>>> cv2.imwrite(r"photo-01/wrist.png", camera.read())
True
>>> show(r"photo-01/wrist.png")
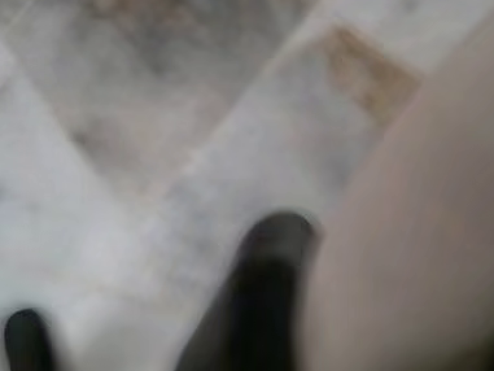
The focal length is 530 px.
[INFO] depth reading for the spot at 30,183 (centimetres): 69.4
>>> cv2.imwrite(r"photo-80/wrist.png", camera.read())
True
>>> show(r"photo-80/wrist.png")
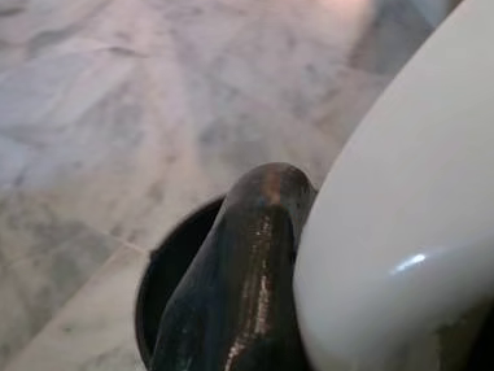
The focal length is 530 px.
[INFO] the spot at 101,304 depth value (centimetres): 94.4
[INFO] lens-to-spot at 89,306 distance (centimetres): 94.6
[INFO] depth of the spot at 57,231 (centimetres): 106.9
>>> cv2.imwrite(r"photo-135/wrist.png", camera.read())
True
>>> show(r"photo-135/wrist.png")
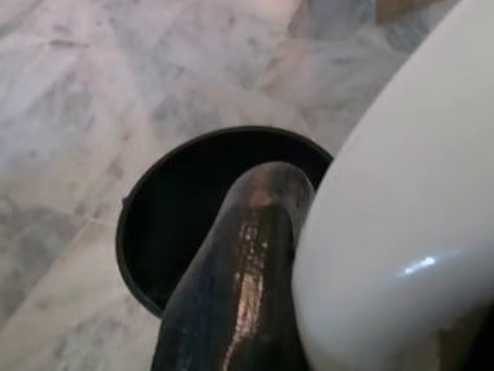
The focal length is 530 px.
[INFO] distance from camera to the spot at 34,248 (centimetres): 103.0
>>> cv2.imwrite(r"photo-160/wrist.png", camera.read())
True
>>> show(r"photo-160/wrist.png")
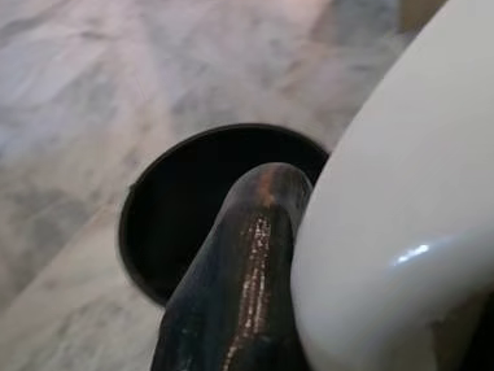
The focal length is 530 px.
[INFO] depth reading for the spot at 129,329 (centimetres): 88.8
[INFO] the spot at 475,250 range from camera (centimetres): 6.2
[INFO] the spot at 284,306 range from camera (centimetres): 6.2
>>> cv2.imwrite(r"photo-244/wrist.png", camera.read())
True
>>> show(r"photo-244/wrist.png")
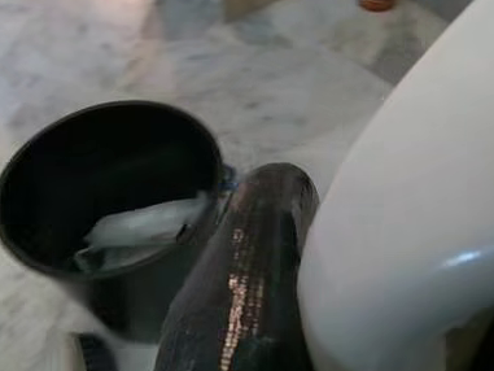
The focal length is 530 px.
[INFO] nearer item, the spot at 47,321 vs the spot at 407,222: spot at 407,222
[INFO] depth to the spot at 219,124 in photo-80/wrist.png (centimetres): 115.3
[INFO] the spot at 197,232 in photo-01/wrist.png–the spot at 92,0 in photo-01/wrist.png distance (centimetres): 33.8
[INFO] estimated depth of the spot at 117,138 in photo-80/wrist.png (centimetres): 120.3
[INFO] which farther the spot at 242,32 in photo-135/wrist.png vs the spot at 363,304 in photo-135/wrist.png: spot at 242,32 in photo-135/wrist.png
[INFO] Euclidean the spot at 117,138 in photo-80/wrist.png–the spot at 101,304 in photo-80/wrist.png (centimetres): 40.7
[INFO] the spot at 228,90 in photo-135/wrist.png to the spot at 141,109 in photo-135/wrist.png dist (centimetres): 19.9
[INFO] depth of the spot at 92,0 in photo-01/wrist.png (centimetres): 71.8
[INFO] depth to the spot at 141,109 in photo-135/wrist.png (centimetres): 120.7
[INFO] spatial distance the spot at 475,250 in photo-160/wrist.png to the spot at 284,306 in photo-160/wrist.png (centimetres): 2.4
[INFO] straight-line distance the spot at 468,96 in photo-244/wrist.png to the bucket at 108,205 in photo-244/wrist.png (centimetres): 86.2
